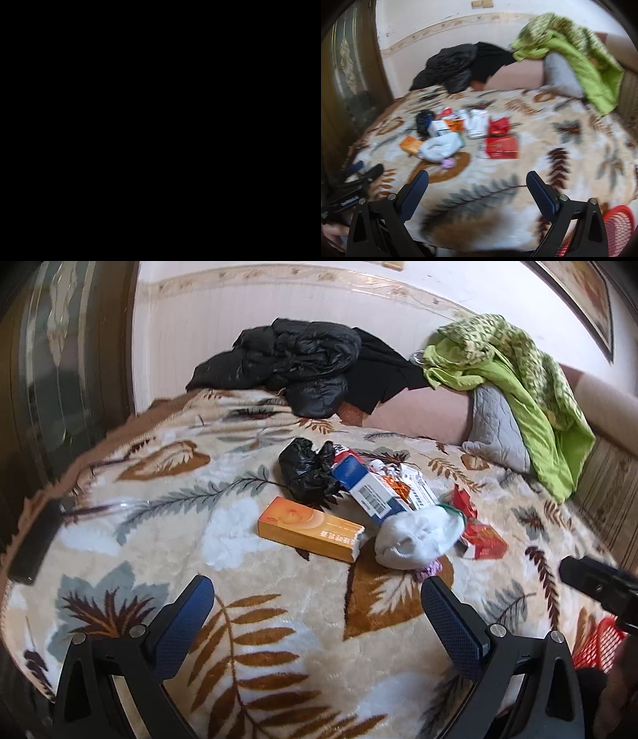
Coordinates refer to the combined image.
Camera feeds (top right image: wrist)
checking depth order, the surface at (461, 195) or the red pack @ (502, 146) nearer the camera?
The surface at (461, 195)
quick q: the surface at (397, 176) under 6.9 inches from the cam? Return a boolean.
False
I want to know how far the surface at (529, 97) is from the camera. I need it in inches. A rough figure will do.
21 inches
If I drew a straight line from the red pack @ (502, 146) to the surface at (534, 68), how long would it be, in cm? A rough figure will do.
62 centimetres
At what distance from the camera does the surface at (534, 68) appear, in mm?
599 millimetres
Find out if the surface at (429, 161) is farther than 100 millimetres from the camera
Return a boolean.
True
